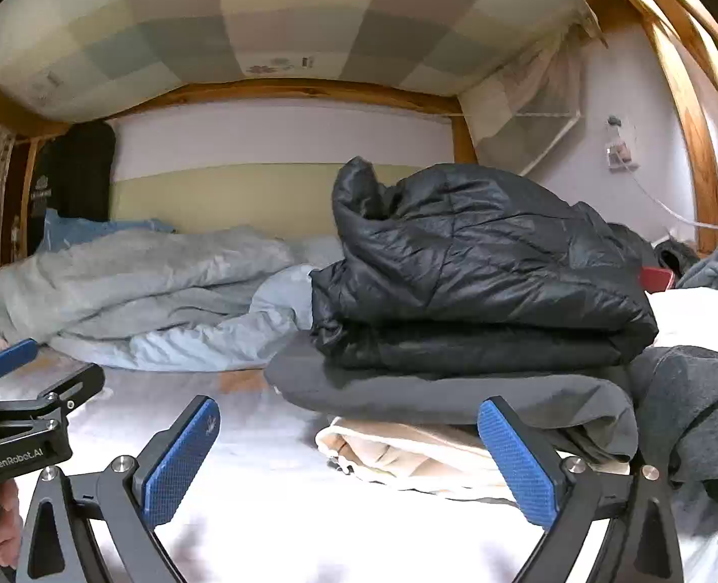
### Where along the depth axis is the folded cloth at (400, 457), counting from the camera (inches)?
Looks like 10.3 in.

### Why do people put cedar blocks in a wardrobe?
People use cedar blocks to help keep moths away and leave clothes smelling fresh.

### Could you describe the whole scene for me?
A pile of folded clothes sits on a pale bed, with a shiny black quilted item on top, a dark grey one beneath it and a cream one at the bottom. A rumpled grey and pale blue cover lies behind to the left, and checked fabric hangs overhead within a wooden frame. Gripper jaws with blue pads reach in from the bottom of the view.

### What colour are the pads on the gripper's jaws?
Blue

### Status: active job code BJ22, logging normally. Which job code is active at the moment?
The active job code is BJ22.

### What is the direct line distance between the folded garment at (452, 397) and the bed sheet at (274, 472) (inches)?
7.8 in

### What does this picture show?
It shows a stack of folded clothes on a bed, seen from between gripper jaws with blue pads.

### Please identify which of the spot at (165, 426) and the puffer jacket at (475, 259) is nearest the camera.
The nearer one is the puffer jacket at (475, 259).

